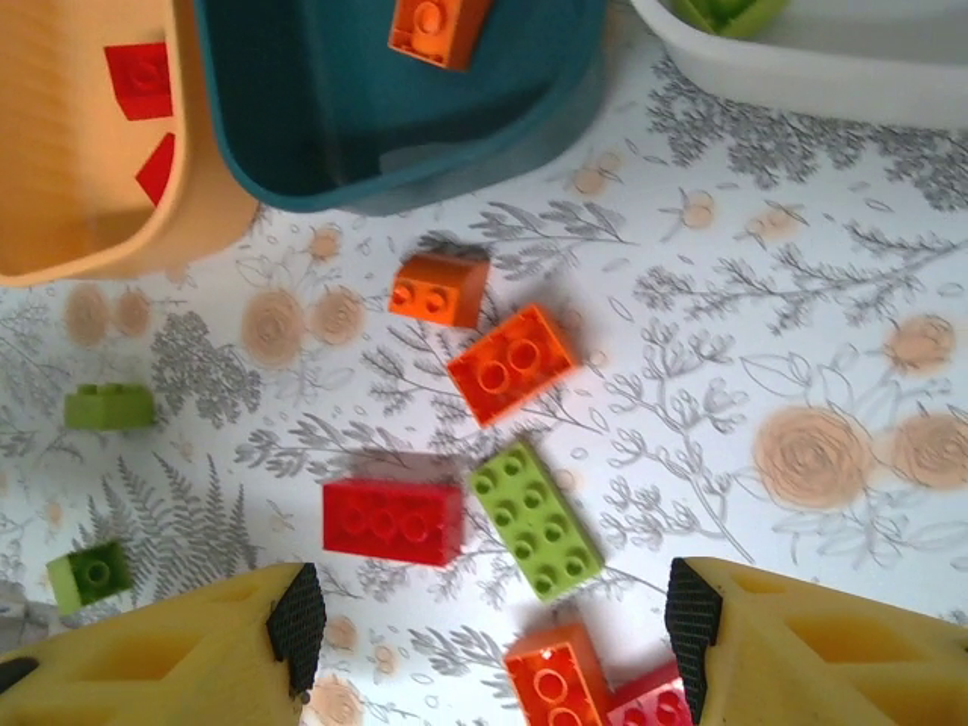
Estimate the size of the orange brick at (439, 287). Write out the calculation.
Actual size: about 3.7 cm
Edges: (396, 278), (481, 296)
Apparent size = sqrt((481 - 396)^2 + (296 - 278)^2) = 87 px
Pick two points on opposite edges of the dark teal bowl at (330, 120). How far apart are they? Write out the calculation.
Actual size: about 15.8 cm
Edges: (212, 107), (598, 107)
Apparent size = 598 - 212 = 386 px
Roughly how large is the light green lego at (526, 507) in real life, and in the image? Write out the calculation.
Actual size: about 6.3 cm
Edges: (494, 458), (576, 586)
Apparent size = sqrt((576 - 494)^2 + (586 - 458)^2) = 152 px
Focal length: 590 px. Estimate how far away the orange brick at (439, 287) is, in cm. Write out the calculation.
Distance = focal length * actual size / apparent size = 590 * 3.7 / 87 = 25.1 cm
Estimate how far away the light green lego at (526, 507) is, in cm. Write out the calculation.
Distance = focal length * actual size / apparent size = 590 * 6.3 / 152 = 24.5 cm
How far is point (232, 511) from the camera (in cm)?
32.5
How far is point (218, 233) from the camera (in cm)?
29.8
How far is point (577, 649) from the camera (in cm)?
23.8
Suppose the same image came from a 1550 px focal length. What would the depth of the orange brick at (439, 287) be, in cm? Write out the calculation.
Distance = focal length * actual size / apparent size = 1550 * 3.7 / 87 = 65.9 cm
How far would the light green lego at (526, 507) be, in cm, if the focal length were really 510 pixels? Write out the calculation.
Distance = focal length * actual size / apparent size = 510 * 6.3 / 152 = 21.1 cm
